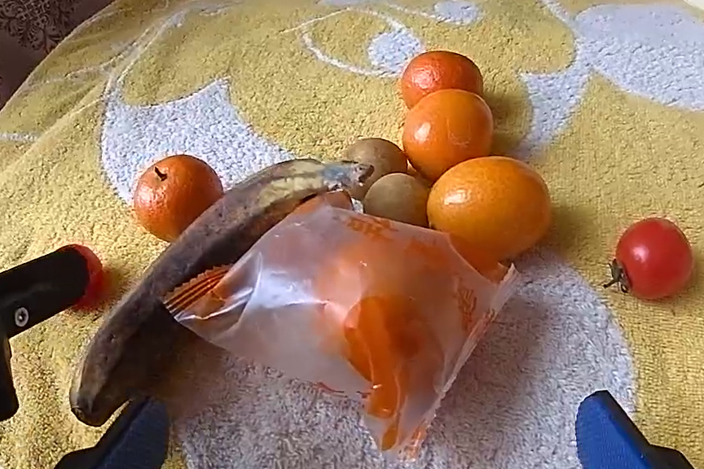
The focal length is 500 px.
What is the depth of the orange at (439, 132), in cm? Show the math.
Actual size ≈ 4.0 cm
Opposite edges: (404, 150), (489, 108)
Apparent size = √((489 − 404)² + (150 − 108)²) = 95 px
Distance from the camera = focal length × actual size / apparent size = 500 × 4.0 / 95 = 21.1 cm
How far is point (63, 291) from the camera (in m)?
0.134
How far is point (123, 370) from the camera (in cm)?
13.8
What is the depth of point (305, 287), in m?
0.129
